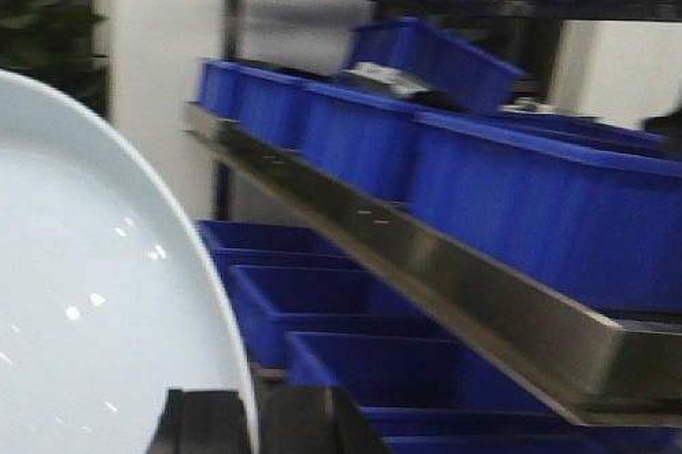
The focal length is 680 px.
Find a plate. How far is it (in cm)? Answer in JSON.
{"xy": [18, 288], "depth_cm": 17.0}
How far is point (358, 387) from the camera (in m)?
1.573
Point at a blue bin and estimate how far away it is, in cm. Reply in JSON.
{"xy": [588, 220], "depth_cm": 73.2}
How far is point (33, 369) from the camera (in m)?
0.167
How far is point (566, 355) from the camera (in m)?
0.706
